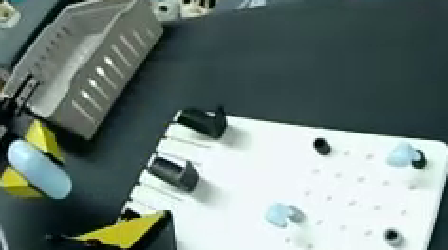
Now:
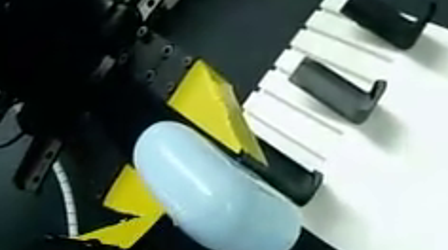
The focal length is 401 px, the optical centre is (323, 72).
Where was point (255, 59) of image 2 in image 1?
[136, 164]
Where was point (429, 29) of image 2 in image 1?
[231, 120]
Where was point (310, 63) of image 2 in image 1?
[157, 159]
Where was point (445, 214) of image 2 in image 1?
[241, 240]
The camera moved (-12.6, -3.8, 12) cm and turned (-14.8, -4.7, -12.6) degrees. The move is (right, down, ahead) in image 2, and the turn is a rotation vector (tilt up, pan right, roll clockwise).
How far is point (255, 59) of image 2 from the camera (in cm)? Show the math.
Match in image 1: (136, 164)
Lens distortion: too large to triangulate
Estimated depth ≈ 31.8 cm
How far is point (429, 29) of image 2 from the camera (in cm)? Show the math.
Match in image 1: (231, 120)
Lens distortion: small
With the camera's turn undone = (231, 120) rotated by (14.8, 4.7, 12.6) degrees = (268, -1)
Disparity in x = 268 - 429 = -161 px
Pixels from centre = 268 - 323 = -55 px
Depth = (focal length * move right - pixels from centre * move ahead) / disparity = (401 * (-12.6) - (-55) * 12) / (-161) = (-5052.6 - (-660)) / (-161) = -4392.6 / (-161) = 27.3 cm
